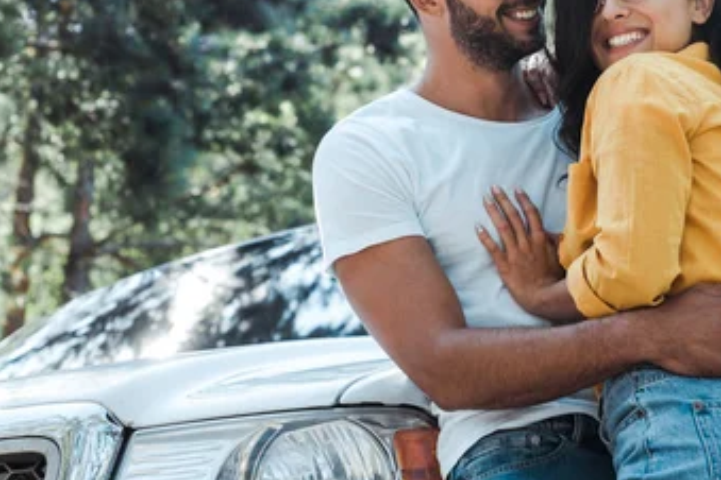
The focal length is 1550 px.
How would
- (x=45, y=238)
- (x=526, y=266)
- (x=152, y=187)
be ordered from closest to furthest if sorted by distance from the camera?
(x=526, y=266) < (x=152, y=187) < (x=45, y=238)

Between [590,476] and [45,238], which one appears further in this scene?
[45,238]

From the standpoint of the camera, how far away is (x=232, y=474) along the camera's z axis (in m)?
2.36

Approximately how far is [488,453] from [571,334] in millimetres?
232

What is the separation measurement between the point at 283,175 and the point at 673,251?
11.8 m

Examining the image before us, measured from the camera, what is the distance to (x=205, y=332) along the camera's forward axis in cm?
376

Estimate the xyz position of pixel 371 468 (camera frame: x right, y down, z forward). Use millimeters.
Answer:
(17, 353, 2409)

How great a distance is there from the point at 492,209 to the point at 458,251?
97 mm

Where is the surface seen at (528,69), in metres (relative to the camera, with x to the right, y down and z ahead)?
(0.35, -0.35, 3.18)

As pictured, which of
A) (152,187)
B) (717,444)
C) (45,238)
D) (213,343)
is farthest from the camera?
(45,238)

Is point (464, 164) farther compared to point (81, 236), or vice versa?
point (81, 236)

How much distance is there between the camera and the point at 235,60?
1313 centimetres

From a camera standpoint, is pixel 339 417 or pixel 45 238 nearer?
pixel 339 417

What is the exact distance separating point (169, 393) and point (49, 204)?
14.8 metres

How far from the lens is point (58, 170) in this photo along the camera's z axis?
1423 cm

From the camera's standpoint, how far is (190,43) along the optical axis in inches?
492

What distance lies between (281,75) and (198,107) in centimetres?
101

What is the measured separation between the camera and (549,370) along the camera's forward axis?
2.39m

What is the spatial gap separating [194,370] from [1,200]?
15.0m

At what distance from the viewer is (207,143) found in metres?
13.1

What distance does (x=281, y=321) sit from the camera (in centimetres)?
364

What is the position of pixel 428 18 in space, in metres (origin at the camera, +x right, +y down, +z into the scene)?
(0.14, -0.45, 3.12)

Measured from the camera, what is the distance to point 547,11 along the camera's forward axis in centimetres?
305
